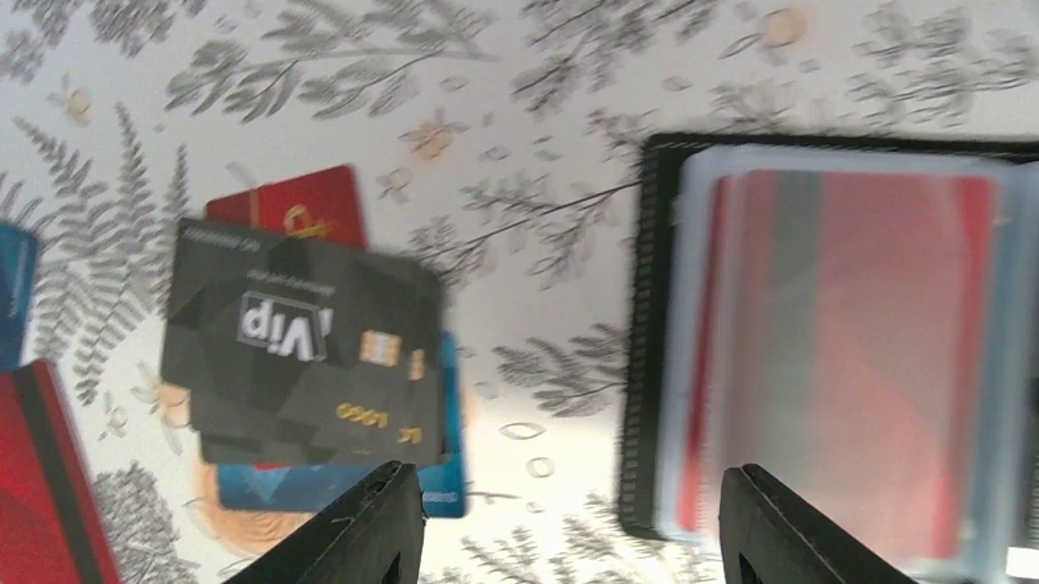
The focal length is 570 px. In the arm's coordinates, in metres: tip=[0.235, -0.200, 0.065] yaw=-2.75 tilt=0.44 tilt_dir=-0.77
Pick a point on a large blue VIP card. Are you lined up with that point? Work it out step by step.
Large blue VIP card: at (17, 241)
Where the gripper would land: (614, 411)
Error right in the image ≈ -0.205 m
Error up in the image ≈ 0.051 m
Image right, in the arm's axes = (cos(yaw), sin(yaw)) = (cos(-2.75), sin(-2.75)) = (-0.924, -0.382)
Image up, in the arm's axes = (-sin(yaw), cos(yaw)) = (0.382, -0.924)
Move = error right × image right + error up × image up = -0.205 × (-0.924, -0.382) + 0.051 × (0.382, -0.924) = (0.209, 0.031) m
New position = tip + move = (0.235, -0.200) + (0.209, 0.031) = (0.444, -0.169) m
Length of the move = √(0.209² + 0.031²) = 0.211 m
Lined up (within 0.02 m)? 0.211 ≥ 0.02, so no
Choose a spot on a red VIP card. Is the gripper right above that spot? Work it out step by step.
Red VIP card: at (56, 555)
Where the gripper would land: (614, 411)
Error right in the image ≈ -0.196 m
Error up in the image ≈ -0.059 m
Image right, in the arm's axes = (cos(yaw), sin(yaw)) = (cos(-2.75), sin(-2.75)) = (-0.924, -0.382)
Image up, in the arm's axes = (-sin(yaw), cos(yaw)) = (0.382, -0.924)
Move = error right × image right + error up × image up = -0.196 × (-0.924, -0.382) + (-0.059) × (0.382, -0.924) = (0.159, 0.129) m
New position = tip + move = (0.235, -0.200) + (0.159, 0.129) = (0.394, -0.071) m
Length of the move = √(0.159² + 0.129²) = 0.205 m
Lined up (within 0.02 m)? 0.205 ≥ 0.02, so no
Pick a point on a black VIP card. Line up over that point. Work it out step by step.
Black VIP card: at (293, 342)
Where the gripper would land: (614, 411)
Error right in the image ≈ -0.095 m
Error up in the image ≈ 0.017 m
Image right, in the arm's axes = (cos(yaw), sin(yaw)) = (cos(-2.75), sin(-2.75)) = (-0.924, -0.382)
Image up, in the arm's axes = (-sin(yaw), cos(yaw)) = (0.382, -0.924)
Move = error right × image right + error up × image up = -0.095 × (-0.924, -0.382) + 0.017 × (0.382, -0.924) = (0.094, 0.021) m
New position = tip + move = (0.235, -0.200) + (0.094, 0.021) = (0.329, -0.179) m
Length of the move = √(0.094² + 0.021²) = 0.096 m
Lined up before moving (within 0.02 m)? 0.096 ≥ 0.02, so no
